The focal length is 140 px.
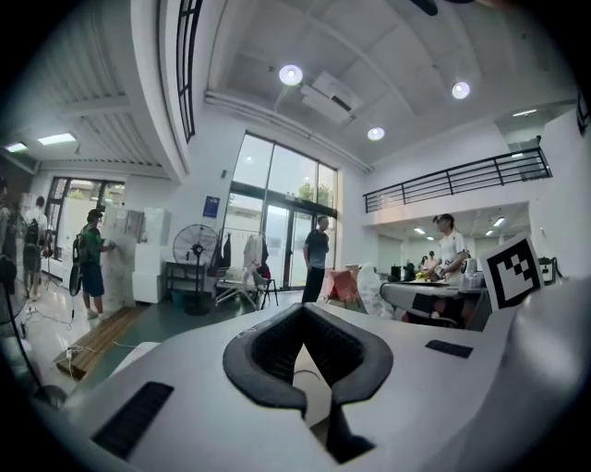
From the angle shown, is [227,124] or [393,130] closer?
[227,124]

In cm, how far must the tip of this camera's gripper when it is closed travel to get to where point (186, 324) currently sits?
230.7

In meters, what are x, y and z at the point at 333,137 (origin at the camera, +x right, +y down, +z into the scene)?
(1.265, -3.680, 4.526)

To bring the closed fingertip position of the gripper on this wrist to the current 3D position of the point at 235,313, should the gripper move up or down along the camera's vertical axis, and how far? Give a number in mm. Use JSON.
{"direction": "down", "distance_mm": 1244}

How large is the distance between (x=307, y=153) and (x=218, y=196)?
3277 millimetres

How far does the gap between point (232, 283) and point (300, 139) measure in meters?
4.478

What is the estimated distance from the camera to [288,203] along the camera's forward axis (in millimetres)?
3948

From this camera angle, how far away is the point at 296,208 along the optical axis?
4.130 meters

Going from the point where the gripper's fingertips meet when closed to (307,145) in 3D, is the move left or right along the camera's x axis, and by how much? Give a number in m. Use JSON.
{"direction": "right", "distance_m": 0.224}

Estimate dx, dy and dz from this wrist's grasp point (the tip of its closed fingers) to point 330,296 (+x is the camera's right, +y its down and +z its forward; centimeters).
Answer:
(64.9, 126.7, 276.0)

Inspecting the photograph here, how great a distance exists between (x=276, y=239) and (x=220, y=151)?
2.680 meters

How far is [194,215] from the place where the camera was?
2517mm

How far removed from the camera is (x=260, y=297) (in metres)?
2.873

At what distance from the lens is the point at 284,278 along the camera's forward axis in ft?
12.373

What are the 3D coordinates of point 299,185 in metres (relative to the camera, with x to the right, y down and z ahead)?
(-0.007, -1.575, 4.224)

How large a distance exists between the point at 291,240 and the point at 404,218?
141.18 inches

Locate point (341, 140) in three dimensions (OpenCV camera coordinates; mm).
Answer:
(1594, -3700, 4681)

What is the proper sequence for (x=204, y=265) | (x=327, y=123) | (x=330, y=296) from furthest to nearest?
(x=327, y=123) → (x=330, y=296) → (x=204, y=265)

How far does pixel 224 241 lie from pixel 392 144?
652.8cm

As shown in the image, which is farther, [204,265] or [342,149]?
[342,149]

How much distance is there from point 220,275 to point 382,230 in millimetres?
6131

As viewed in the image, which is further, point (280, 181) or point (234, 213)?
point (280, 181)

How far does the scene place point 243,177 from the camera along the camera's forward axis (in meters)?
3.313

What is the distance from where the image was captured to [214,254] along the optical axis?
102.56 inches

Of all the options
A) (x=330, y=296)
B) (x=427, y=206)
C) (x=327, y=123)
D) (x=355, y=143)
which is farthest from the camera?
(x=355, y=143)

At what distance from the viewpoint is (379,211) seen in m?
4.526

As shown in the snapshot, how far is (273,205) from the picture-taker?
147.57 inches
